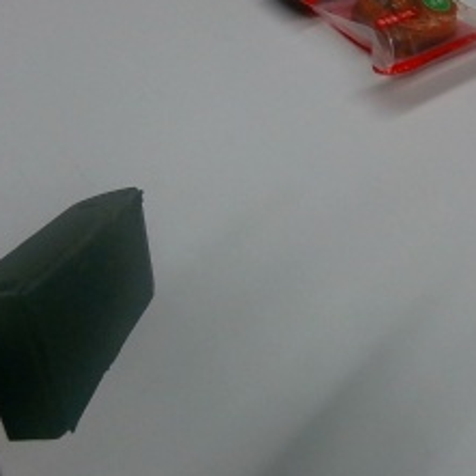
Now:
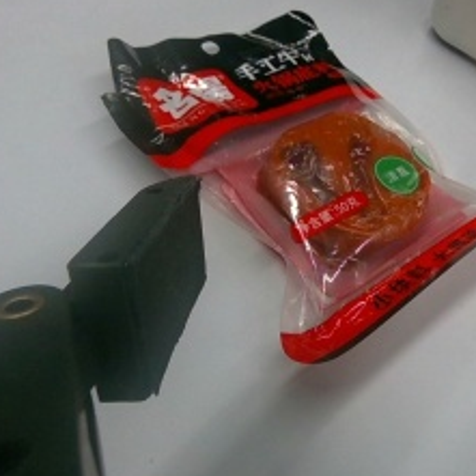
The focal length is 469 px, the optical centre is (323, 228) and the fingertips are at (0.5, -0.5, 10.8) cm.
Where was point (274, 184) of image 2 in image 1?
[363, 9]
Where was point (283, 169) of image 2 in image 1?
out of view
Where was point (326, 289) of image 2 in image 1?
[395, 52]
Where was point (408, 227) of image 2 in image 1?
[444, 27]
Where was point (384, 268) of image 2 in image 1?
[429, 47]
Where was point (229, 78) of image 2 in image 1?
out of view
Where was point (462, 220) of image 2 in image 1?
out of view
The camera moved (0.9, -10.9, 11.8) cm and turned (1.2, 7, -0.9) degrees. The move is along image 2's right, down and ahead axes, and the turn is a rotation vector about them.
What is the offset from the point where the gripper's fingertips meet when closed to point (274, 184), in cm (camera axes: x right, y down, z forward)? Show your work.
Same point in image 1: (363, 9)
Lens distortion: small
Without the rotation = (363, 9) rotated by (-1.2, -7, 0.9) degrees = (309, 22)
Shift in y = 22 - 184 = -162 px
Pixels from centre = 22 - 228 = -206 px
Depth = (focal length * move down - pixels from centre * move ahead) / shift = (469 * (-10.9) - (-206) * 11.8) / (-162) = (-5112.1 - (-2430.8)) / (-162) = -2681.3 / (-162) = 16.6 cm
Right of the camera = (x - centre x) * depth / focal length = (274 - 323) * 16.6 / 469 = -1.7 cm
Down from the camera = (y - centre y) * depth / focal length = (184 - 228) * 16.6 / 469 = -1.6 cm
From the fingertips = (right, down, depth) - fingertips = (-1.7, -1.6, 16.6) - (0.5, -0.5, 10.8) = (-2.2, -1.1, 5.8) cm
If I closed now, would that point be between the fingertips? no
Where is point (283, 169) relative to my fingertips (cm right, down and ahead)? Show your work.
Same point in image 1: out of view, so can't triangulate
Depth by eye ≈ 16.2 cm
Right of the camera = (x - centre x) * depth / focal length = (283 - 323) * 16.2 / 469 = -1.4 cm
Down from the camera = (y - centre y) * depth / focal length = (169 - 228) * 16.2 / 469 = -2.0 cm
From the fingertips = (right, down, depth) - fingertips = (-1.4, -2.0, 16.2) - (0.5, -0.5, 10.8) = (-1.9, -1.5, 5.4) cm
If I closed now, would that point be between the fingertips? no
